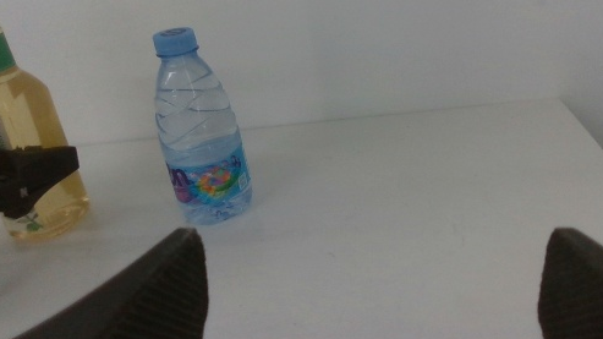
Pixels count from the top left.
Input: The bottle near (199,135) is on the left or the right of the end effector?
Output: Confirmed: left.
Input: gripper pushed 70 cm where it points... still short of the bottle near (199,135)?
Output: No.
